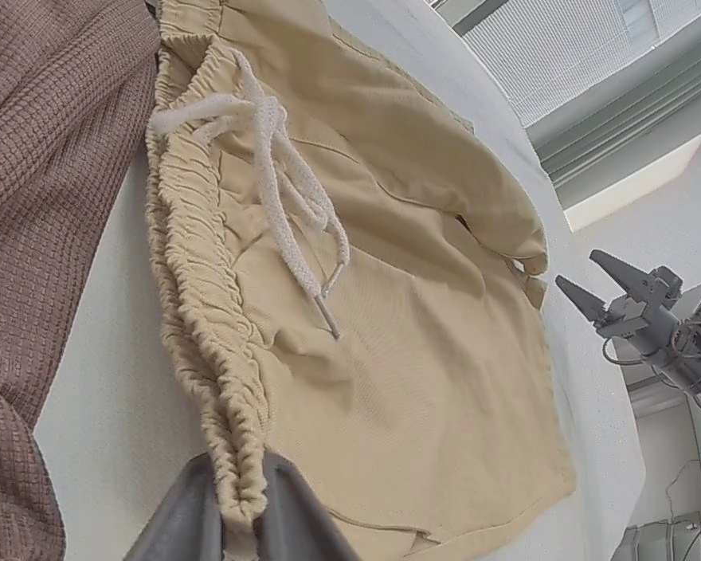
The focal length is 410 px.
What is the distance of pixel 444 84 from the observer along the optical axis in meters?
0.61

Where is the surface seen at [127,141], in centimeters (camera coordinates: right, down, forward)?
(-7.5, -4.8, 12.1)

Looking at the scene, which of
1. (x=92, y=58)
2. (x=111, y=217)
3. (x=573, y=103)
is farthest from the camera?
(x=573, y=103)

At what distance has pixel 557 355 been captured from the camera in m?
0.53

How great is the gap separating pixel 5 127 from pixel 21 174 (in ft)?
0.04

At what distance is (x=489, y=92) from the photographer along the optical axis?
1080mm

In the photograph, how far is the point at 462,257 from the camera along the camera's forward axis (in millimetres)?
294

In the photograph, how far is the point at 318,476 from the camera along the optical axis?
0.15 metres

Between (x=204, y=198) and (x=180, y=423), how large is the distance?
0.08 meters

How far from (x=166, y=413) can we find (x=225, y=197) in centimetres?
8.0

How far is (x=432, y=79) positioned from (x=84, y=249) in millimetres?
580

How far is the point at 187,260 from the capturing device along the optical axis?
0.11 meters

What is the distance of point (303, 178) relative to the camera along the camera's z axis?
6.64 inches

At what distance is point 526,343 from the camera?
40.2cm

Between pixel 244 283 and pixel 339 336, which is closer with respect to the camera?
pixel 244 283

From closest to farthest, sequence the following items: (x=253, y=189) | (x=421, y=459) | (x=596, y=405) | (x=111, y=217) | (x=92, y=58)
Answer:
(x=92, y=58) < (x=111, y=217) < (x=253, y=189) < (x=421, y=459) < (x=596, y=405)

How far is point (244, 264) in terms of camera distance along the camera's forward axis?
5.47 inches

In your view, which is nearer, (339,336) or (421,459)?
(339,336)

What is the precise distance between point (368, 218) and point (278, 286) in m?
0.09

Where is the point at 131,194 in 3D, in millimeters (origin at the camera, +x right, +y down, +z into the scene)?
(-78, -31, 132)

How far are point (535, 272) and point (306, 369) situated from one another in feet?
1.13

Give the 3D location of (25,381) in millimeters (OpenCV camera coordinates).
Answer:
(-79, 28, 81)

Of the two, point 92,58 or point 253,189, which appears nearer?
point 92,58
